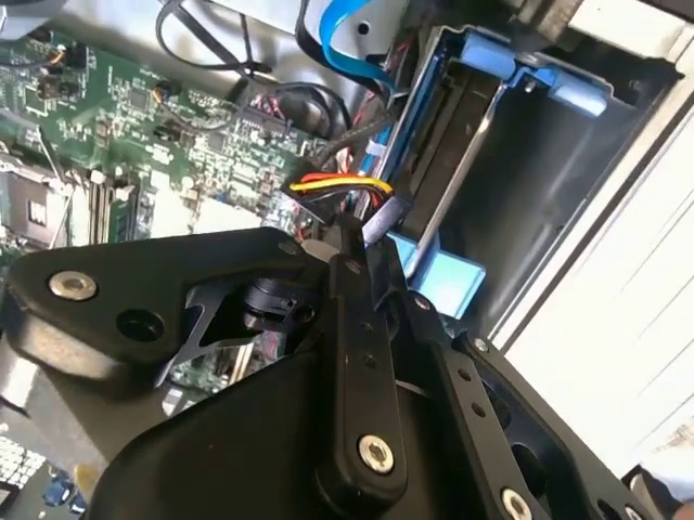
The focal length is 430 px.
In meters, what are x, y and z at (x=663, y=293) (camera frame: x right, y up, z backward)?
(0.251, -0.027, -0.336)

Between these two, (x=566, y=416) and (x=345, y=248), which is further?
(x=566, y=416)

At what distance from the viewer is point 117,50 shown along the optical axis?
0.955ft

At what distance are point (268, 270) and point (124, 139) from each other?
0.272 meters

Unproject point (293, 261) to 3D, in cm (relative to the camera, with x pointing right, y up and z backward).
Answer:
(-1.3, -0.1, -10.6)

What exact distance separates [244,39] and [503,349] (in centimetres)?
23.4

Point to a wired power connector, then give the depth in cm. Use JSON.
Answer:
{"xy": [343, 186], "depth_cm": 15.2}

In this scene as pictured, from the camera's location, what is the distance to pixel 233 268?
9.1cm

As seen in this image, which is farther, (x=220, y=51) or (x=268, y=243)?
(x=220, y=51)

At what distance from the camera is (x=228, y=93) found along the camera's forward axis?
0.292 m

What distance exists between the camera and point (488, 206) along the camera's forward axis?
0.827 ft

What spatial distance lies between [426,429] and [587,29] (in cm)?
11.4

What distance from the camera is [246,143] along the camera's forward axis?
0.983 feet

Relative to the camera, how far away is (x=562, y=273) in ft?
0.513

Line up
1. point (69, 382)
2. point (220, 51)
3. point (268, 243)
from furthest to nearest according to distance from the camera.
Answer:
point (220, 51) > point (268, 243) > point (69, 382)

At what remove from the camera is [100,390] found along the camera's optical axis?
64 mm

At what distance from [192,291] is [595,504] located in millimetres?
82

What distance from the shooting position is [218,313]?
0.099 metres
